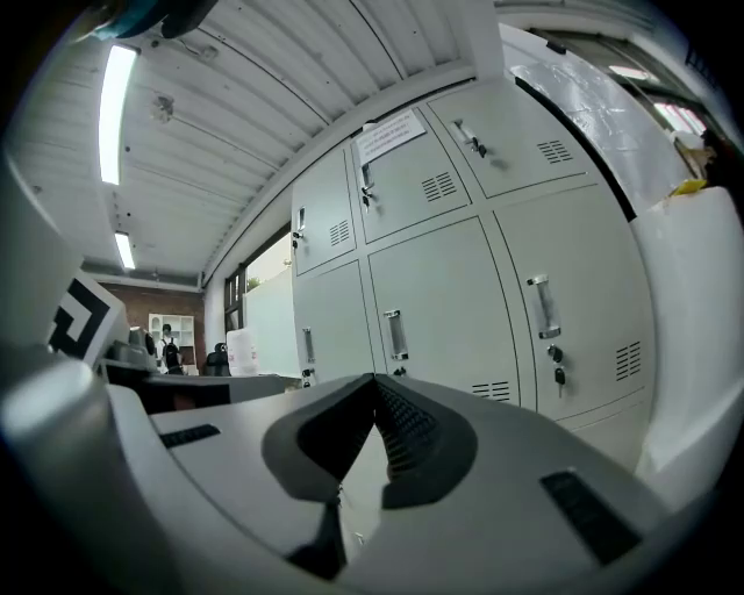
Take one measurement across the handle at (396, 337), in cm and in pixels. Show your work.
True size ≈ 11.2 cm
Endpoints: (391, 310), (400, 359)
Apparent size = √((400 − 391)² + (359 − 310)²) = 50 px
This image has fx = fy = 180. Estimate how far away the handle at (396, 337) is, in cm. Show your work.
Distance from the camera = focal length × true size / apparent size = 180 × 11.2 / 50 = 40.3 cm
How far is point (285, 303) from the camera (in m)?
2.106
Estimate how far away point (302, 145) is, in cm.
141.9
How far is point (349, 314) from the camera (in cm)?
45.3
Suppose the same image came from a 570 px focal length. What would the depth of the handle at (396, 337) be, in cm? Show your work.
Distance from the camera = focal length × true size / apparent size = 570 × 11.2 / 50 = 127.7 cm
